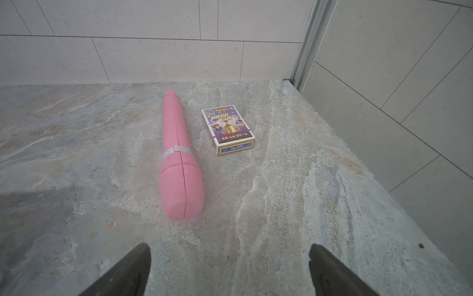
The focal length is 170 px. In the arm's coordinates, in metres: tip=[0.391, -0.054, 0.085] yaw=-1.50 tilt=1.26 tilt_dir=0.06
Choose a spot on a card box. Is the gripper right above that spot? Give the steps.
Card box: at (227, 128)
Going straight down, the gripper lands at: (226, 280)
Gap right in the picture ≈ -0.005 m
Gap up in the picture ≈ 0.174 m
Picture right, in the arm's axes = (cos(yaw), sin(yaw)) = (cos(-1.50), sin(-1.50)) = (0.071, -0.997)
Picture up, in the arm's axes = (-sin(yaw), cos(yaw)) = (0.997, 0.071)
Move = gap right × picture right + gap up × picture up = -0.005 × (0.071, -0.997) + 0.174 × (0.997, 0.071) = (0.173, 0.017) m
Target = tip + move = (0.391, -0.054) + (0.173, 0.017) = (0.564, -0.037) m
Length of the move = √(0.173² + 0.017²) = 0.174 m
Lined up (within 0.02 m)? 0.174 ≥ 0.02, so no
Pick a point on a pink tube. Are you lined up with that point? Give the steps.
Pink tube: at (176, 143)
Going straight down, the gripper lands at: (226, 280)
Gap right in the picture ≈ -0.064 m
Gap up in the picture ≈ 0.114 m
Picture right, in the arm's axes = (cos(yaw), sin(yaw)) = (cos(-1.50), sin(-1.50)) = (0.071, -0.997)
Picture up, in the arm's axes = (-sin(yaw), cos(yaw)) = (0.997, 0.071)
Move = gap right × picture right + gap up × picture up = -0.064 × (0.071, -0.997) + 0.114 × (0.997, 0.071) = (0.109, 0.072) m
Target = tip + move = (0.391, -0.054) + (0.109, 0.072) = (0.500, 0.018) m
Length of the move = √(0.109² + 0.072²) = 0.131 m
Lined up (within 0.02 m)? 0.131 ≥ 0.02, so no
